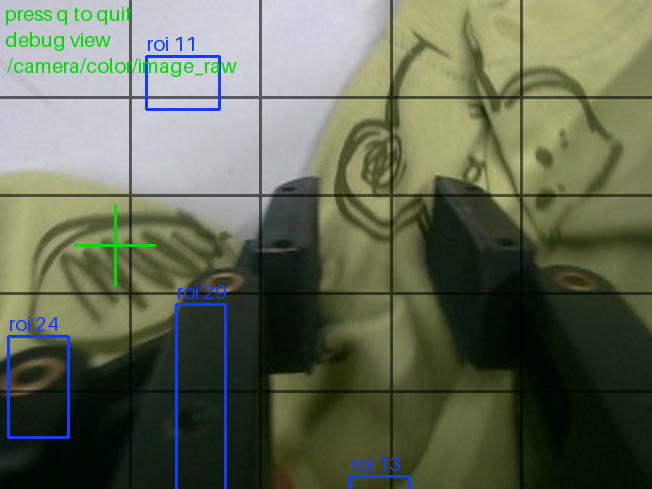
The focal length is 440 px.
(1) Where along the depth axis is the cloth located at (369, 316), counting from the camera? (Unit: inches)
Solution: 3.8 inches.
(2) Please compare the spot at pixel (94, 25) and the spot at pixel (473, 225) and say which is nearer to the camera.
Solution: The spot at pixel (473, 225).
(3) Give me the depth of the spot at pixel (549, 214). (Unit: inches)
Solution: 4.3 inches.
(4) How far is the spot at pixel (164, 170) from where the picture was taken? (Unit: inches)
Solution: 4.6 inches.
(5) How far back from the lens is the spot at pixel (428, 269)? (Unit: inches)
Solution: 4.1 inches.
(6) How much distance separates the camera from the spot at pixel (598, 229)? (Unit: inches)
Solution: 4.1 inches.
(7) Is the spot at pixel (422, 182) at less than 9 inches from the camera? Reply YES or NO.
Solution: YES.
